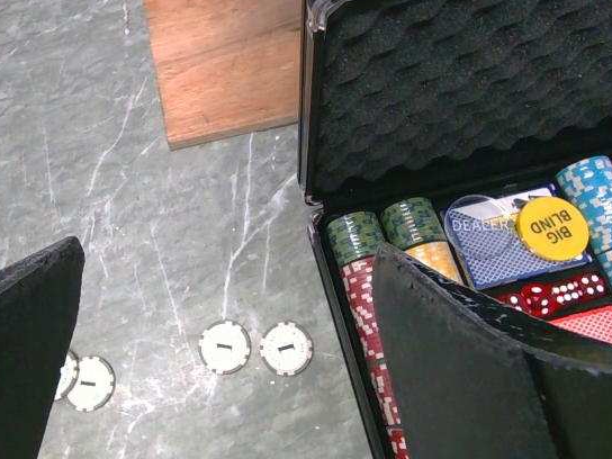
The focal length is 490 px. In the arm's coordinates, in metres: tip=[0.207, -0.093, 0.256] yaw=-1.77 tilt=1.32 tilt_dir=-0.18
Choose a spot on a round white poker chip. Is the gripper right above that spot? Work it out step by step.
Round white poker chip: at (223, 341)
Spot straight below the gripper: (254, 350)
Error right in the picture ≈ -0.025 m
Error up in the picture ≈ 0.006 m
Picture right, in the arm's axes = (cos(yaw), sin(yaw)) = (cos(-1.77), sin(-1.77)) = (-0.198, -0.980)
Picture up, in the arm's axes = (-sin(yaw), cos(yaw)) = (0.980, -0.198)
Move = error right × picture right + error up × picture up = -0.025 × (-0.198, -0.980) + 0.006 × (0.980, -0.198) = (0.011, 0.023) m
New position = tip + move = (0.207, -0.093) + (0.011, 0.023) = (0.218, -0.070) m
Distance to move = √(0.011² + 0.023²) = 0.025 m
Lined up (within 0.02 m)? 0.025 ≥ 0.02, so no
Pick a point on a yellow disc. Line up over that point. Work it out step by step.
Yellow disc: at (551, 223)
Spot straight below the gripper: (254, 350)
Error right in the picture ≈ 0.223 m
Error up in the picture ≈ 0.087 m
Picture right, in the arm's axes = (cos(yaw), sin(yaw)) = (cos(-1.77), sin(-1.77)) = (-0.198, -0.980)
Picture up, in the arm's axes = (-sin(yaw), cos(yaw)) = (0.980, -0.198)
Move = error right × picture right + error up × picture up = 0.223 × (-0.198, -0.980) + 0.087 × (0.980, -0.198) = (0.041, -0.236) m
New position = tip + move = (0.207, -0.093) + (0.041, -0.236) = (0.248, -0.329) m
Distance to move = √(0.041² + (-0.236)²) = 0.240 m
Lined up before moving (within 0.02 m)? 0.240 ≥ 0.02, so no
